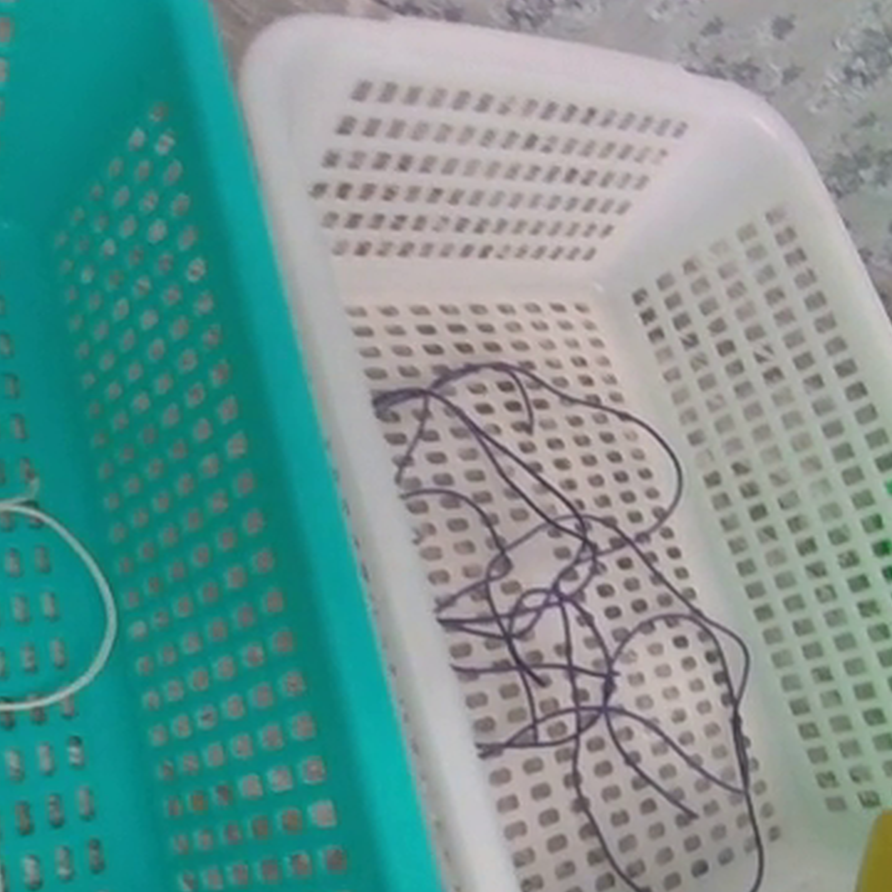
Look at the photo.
**Question:** Taking the white basket at pixel (x=427, y=647) as the fixed target, in which direction, right or left, must the teal basket at pixel (x=273, y=474) travel within the frame?
**Answer:** Right.

**Question:** On the screen, to get to the teal basket at pixel (x=273, y=474), which vertical direction does the white basket at pixel (x=427, y=647) need to take?
**Answer:** Up.

**Question:** Would the fingertips undershoot the level of the teal basket at pixel (x=273, y=474) were the gripper moved 20 centimeters forward along its axis? Write 1 for yes and 0 for no.
**Answer:** 0

